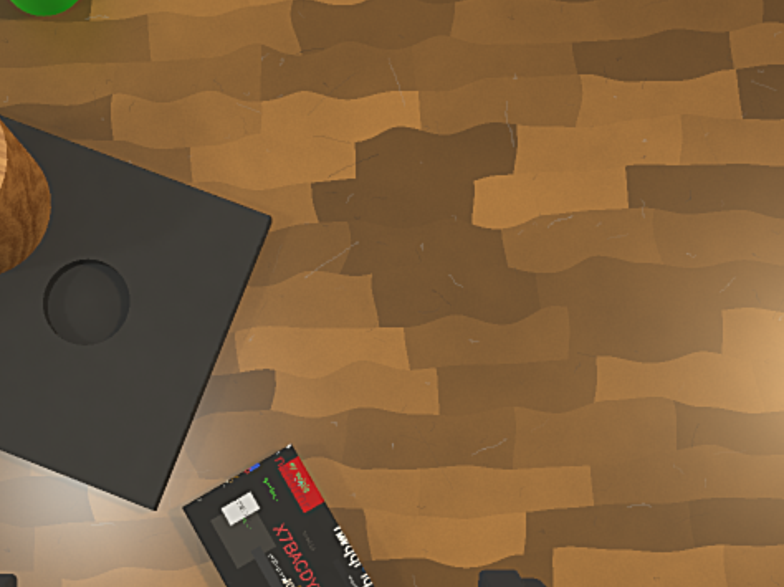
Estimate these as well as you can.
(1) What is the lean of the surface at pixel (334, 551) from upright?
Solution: ~90 deg
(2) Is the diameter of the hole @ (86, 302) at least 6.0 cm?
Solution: no
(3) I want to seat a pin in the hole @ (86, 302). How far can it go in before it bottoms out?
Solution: ~0.7 cm
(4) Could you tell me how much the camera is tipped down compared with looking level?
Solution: ~78 deg
